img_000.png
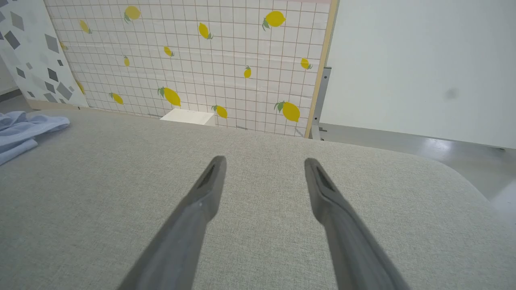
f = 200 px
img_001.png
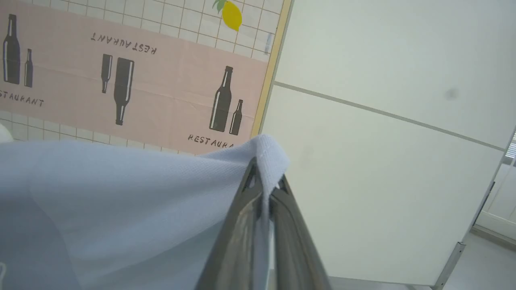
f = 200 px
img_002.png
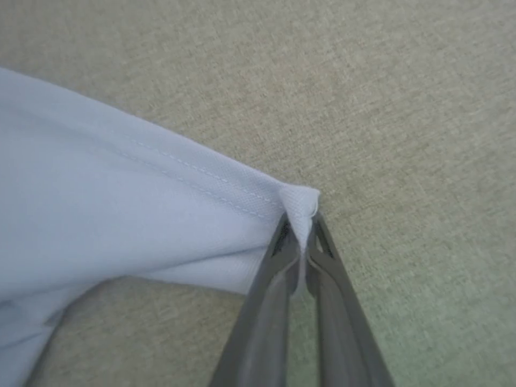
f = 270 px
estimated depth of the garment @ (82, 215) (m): 0.112
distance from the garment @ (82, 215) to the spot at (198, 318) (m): 0.061
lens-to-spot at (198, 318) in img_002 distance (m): 0.105
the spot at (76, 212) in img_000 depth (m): 0.241
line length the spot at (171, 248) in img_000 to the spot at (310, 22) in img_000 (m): 0.839
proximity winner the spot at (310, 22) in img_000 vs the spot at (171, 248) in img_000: spot at (171, 248) in img_000
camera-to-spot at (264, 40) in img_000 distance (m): 0.779
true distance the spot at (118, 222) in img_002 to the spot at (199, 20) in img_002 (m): 0.096
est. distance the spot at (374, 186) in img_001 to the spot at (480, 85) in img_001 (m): 0.555
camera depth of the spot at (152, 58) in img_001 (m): 0.543
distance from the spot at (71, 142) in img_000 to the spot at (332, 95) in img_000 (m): 1.019
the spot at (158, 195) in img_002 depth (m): 0.111
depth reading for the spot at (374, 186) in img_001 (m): 0.795
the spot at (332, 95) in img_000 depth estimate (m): 1.024
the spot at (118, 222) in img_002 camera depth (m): 0.110
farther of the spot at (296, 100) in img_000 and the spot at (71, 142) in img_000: spot at (296, 100) in img_000
